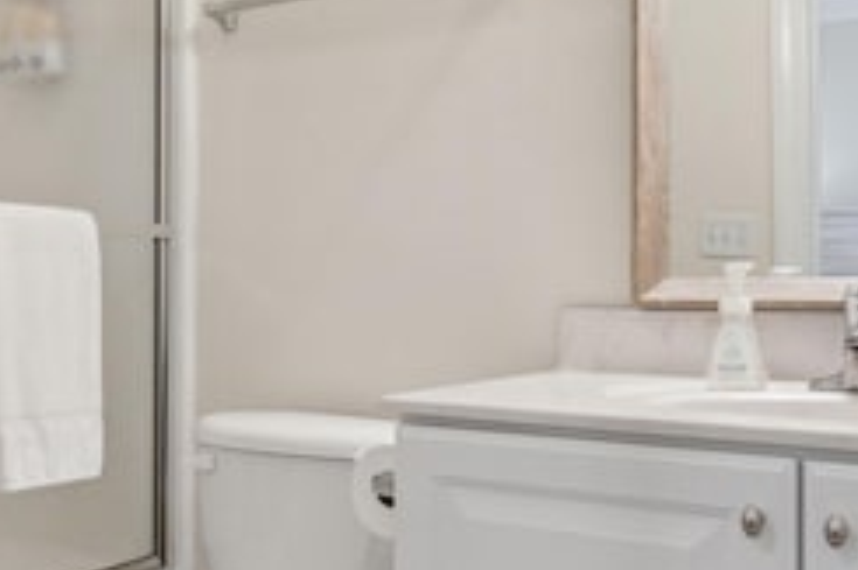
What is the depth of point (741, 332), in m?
1.36
